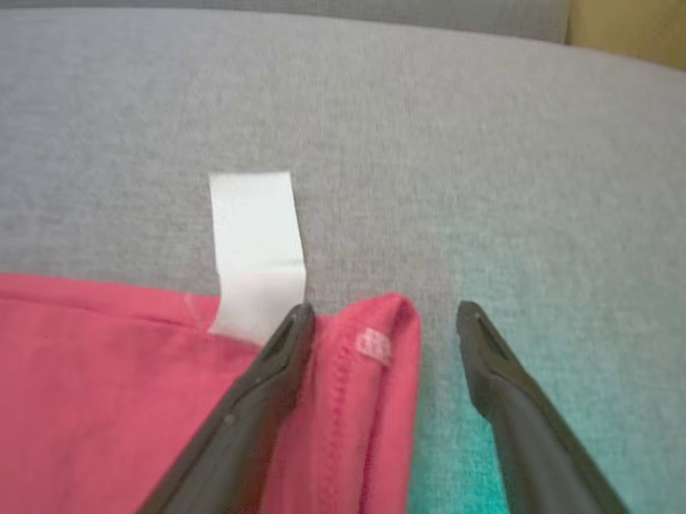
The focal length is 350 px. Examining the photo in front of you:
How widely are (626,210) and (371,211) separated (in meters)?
0.102

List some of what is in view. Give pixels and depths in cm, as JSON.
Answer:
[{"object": "white label", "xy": [256, 242], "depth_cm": 11.5}]

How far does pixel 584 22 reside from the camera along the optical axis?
0.314 meters

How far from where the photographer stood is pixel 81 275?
0.354 ft

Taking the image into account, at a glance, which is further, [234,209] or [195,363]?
[234,209]

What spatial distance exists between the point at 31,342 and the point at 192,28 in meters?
0.157

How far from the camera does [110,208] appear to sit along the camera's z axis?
4.73 inches

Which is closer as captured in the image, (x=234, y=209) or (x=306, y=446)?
(x=306, y=446)

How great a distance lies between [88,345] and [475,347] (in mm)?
98

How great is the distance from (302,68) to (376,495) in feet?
0.545

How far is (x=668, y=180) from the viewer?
0.140m

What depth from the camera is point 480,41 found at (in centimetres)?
19.0

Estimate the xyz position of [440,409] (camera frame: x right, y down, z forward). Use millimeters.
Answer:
(27, 42, 93)

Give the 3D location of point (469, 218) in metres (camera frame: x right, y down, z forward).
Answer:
(0.045, -0.014, 0.123)

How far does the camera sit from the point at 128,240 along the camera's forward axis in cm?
11.4

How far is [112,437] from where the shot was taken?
8.4 centimetres

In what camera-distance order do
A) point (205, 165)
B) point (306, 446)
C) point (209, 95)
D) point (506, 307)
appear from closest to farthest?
1. point (306, 446)
2. point (506, 307)
3. point (205, 165)
4. point (209, 95)

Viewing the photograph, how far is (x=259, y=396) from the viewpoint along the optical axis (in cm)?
7.3
